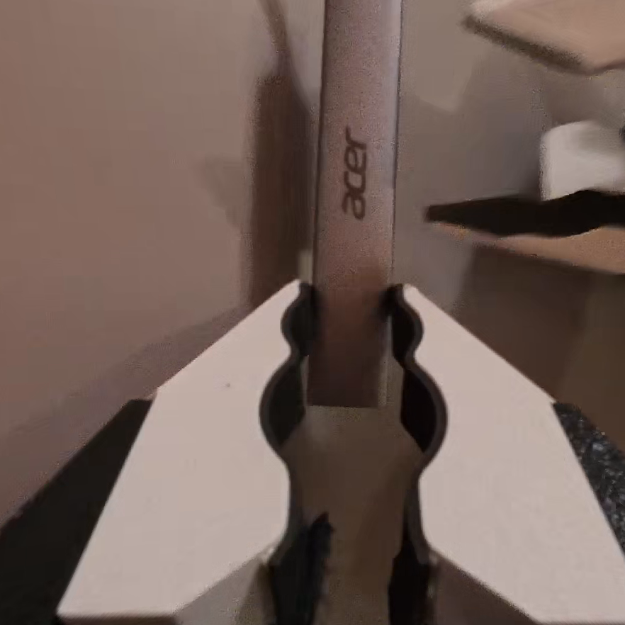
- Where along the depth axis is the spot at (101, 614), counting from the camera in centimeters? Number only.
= 6.3
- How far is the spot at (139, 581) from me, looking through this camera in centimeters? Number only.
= 6.6
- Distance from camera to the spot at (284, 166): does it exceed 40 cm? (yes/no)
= no
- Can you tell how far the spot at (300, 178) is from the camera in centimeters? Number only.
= 17.4
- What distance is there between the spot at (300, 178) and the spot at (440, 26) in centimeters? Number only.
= 8.5
